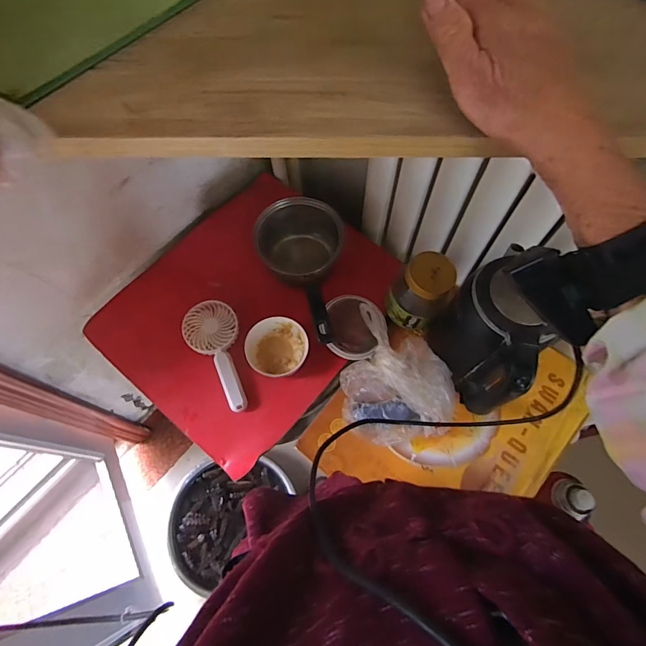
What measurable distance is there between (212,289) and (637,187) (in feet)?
2.317

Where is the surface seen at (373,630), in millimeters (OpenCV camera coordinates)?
(21, 128, 162)

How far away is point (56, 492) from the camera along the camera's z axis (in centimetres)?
121.0

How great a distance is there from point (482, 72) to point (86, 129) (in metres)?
0.253

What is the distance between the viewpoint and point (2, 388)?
2.426 feet

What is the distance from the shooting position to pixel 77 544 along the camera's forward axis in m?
1.232

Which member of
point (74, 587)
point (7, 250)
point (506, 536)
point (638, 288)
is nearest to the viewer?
point (506, 536)

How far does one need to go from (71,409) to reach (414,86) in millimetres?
1027

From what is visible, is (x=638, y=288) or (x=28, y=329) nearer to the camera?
(x=638, y=288)

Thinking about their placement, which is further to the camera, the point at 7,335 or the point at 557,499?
the point at 557,499

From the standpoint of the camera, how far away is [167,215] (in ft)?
2.672

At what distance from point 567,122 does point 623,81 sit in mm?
168

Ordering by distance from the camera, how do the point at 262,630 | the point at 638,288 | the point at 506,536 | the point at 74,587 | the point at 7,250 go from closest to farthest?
the point at 262,630
the point at 506,536
the point at 638,288
the point at 7,250
the point at 74,587

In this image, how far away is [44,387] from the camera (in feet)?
2.716

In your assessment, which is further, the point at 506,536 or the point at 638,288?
the point at 638,288

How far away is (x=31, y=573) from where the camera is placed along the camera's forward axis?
3.830 feet

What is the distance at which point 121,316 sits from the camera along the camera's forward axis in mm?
759

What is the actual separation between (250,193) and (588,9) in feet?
2.340

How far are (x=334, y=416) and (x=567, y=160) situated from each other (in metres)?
0.564

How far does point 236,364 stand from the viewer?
2.378 ft

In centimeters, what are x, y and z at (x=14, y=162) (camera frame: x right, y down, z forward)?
(-17.6, -9.2, 22.1)

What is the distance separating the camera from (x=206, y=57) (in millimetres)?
295

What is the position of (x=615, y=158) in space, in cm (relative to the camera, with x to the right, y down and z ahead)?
(15.6, -8.7, 20.6)
